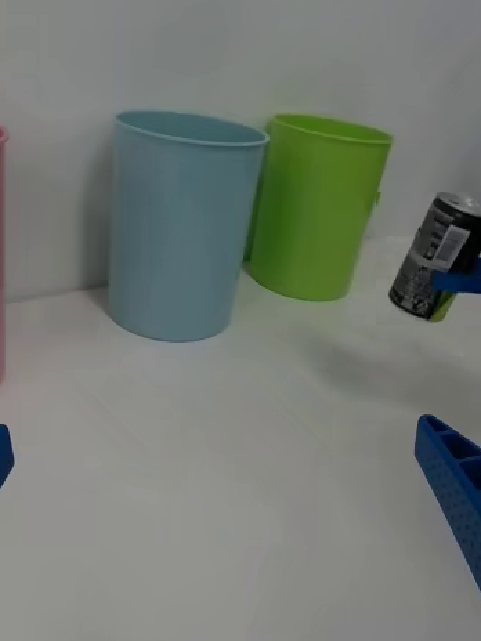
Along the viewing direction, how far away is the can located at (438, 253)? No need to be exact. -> That's 45 cm.
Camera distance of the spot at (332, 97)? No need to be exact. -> Close to 73 cm.
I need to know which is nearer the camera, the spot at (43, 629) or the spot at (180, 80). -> That would be the spot at (43, 629).
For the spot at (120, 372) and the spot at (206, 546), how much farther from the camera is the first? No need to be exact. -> Depth difference is 14 cm.
